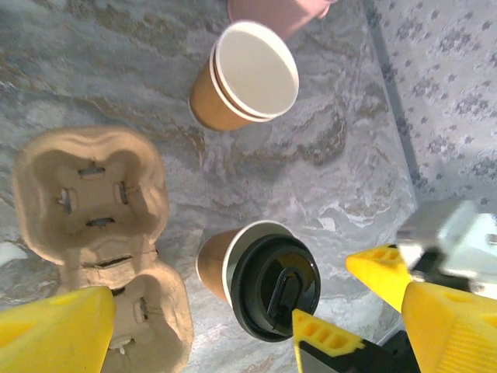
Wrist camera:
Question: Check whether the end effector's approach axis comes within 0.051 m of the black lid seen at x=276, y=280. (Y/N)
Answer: N

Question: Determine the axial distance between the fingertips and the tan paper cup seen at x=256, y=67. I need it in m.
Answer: Close to 0.23 m.

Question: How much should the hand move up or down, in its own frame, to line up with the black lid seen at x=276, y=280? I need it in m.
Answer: Move 0.10 m down.

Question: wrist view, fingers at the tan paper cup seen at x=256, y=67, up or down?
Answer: The answer is up.

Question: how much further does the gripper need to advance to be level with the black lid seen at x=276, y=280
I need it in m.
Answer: I'd say 0.12 m.

